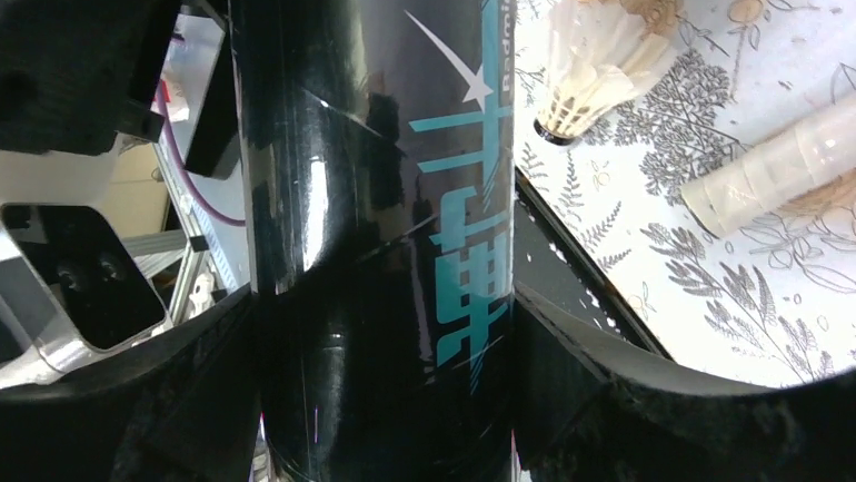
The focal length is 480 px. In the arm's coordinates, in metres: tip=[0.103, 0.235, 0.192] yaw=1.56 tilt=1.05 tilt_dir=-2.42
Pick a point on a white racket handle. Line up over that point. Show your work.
White racket handle: pixel (780, 170)
Spot straight below the gripper: (641, 215)
Error right in the picture ≈ 0.064 m
Error up in the picture ≈ 0.030 m
Picture right, in the arm's axes = (cos(yaw), sin(yaw)) = (cos(1.56), sin(1.56)) = (0.011, 1.000)
Picture up, in the arm's axes = (-sin(yaw), cos(yaw)) = (-1.000, 0.011)
Move = error right × picture right + error up × picture up = 0.064 × (0.011, 1.000) + 0.030 × (-1.000, 0.011) = (-0.029, 0.064) m
Target = tip + move = (0.103, 0.235) + (-0.029, 0.064) = (0.074, 0.299) m
Distance to move = √((-0.029)² + 0.064²) = 0.070 m
Lined up before the move (within 0.02 m)? 0.070 ≥ 0.02, so no
